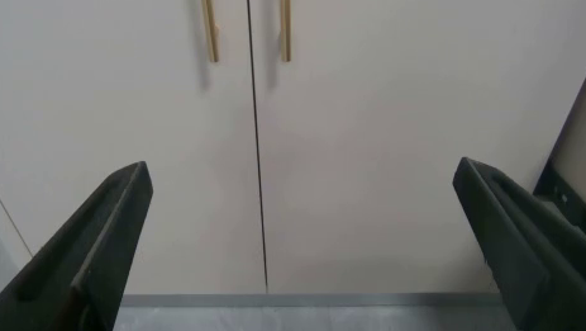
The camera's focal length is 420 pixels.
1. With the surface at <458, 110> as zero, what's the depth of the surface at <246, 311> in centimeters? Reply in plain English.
The offset in depth of the surface at <246, 311> relative to the surface at <458, 110> is 28.8 cm.
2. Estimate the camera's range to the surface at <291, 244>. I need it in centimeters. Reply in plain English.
Along the camera's viewing axis, the surface at <291, 244> is 68.7 cm out.
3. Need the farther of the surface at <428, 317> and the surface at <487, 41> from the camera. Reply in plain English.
Of the surface at <428, 317> and the surface at <487, 41>, the more distant from the viewpoint is the surface at <428, 317>.
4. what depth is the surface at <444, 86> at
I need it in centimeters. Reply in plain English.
The estimated depth of the surface at <444, 86> from the camera is 52.8 cm.
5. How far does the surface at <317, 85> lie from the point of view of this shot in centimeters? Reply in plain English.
Seen from the camera, the surface at <317, 85> lies at a depth of 51.8 cm.
